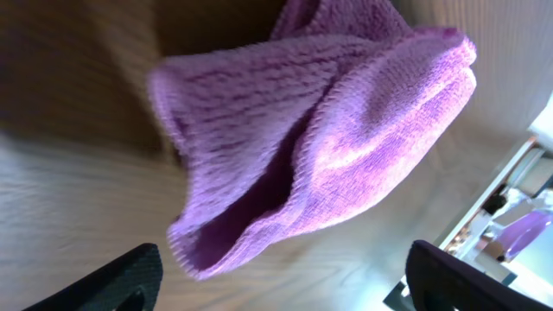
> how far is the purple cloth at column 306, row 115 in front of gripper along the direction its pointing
2.1 centimeters
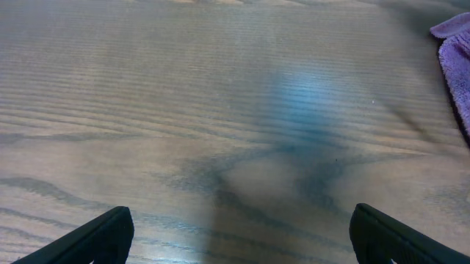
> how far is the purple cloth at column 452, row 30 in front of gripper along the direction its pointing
19.9 centimeters
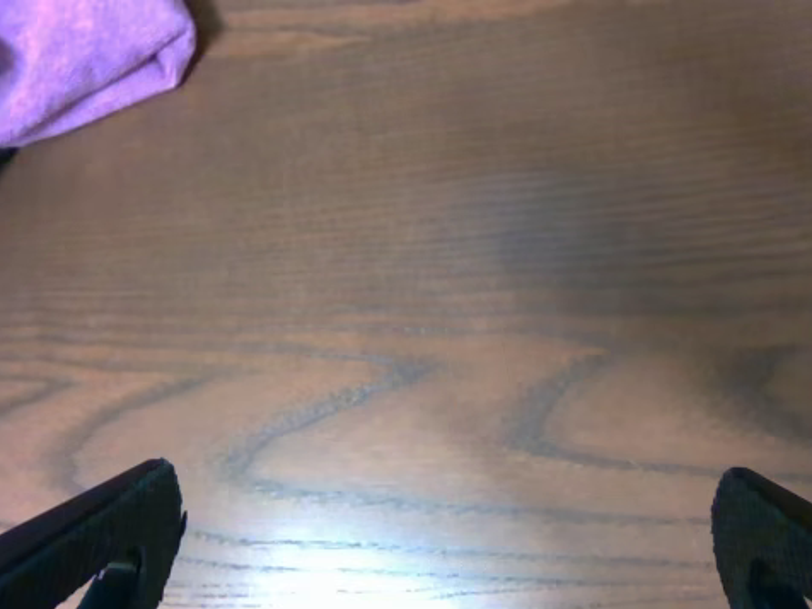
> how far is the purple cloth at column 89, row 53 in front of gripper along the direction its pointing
26.1 centimeters
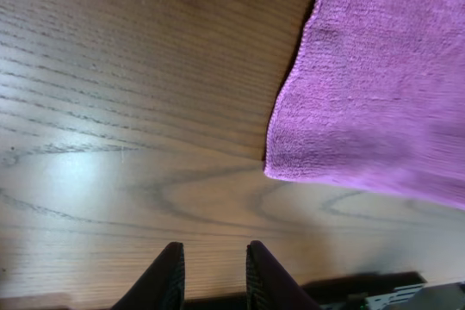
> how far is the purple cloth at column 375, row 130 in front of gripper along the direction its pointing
17.1 centimeters
